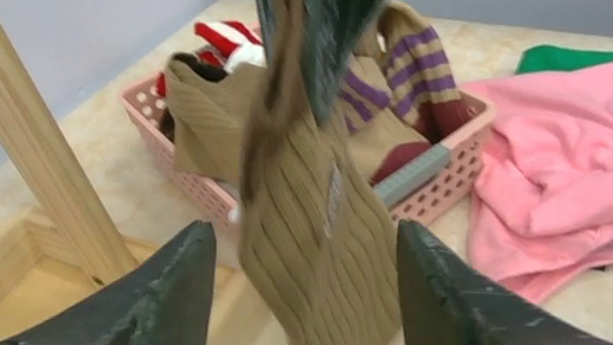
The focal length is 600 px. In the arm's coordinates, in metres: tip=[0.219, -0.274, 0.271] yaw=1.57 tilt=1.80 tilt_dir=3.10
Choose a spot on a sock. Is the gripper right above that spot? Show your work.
Sock: pixel (317, 242)
Going straight down, the gripper lands: below the picture
Gap right in the picture: about 0.001 m
Gap up in the picture: about 0.013 m
Picture right, in the arm's axes = (cos(yaw), sin(yaw)) = (cos(1.57), sin(1.57)) = (0.001, 1.000)
Picture up, in the arm's axes = (-sin(yaw), cos(yaw)) = (-1.000, 0.001)
Move = gap right * picture right + gap up * picture up = 0.001 * (0.001, 1.000) + 0.013 * (-1.000, 0.001) = (-0.013, 0.001) m
Goal = tip + move = (0.219, -0.274) + (-0.013, 0.001) = (0.206, -0.273) m
Length of the move = sqrt((-0.013)^2 + 0.001^2) = 0.013 m
Lined up (within 0.02 m)? 0.013 < 0.02, so yes
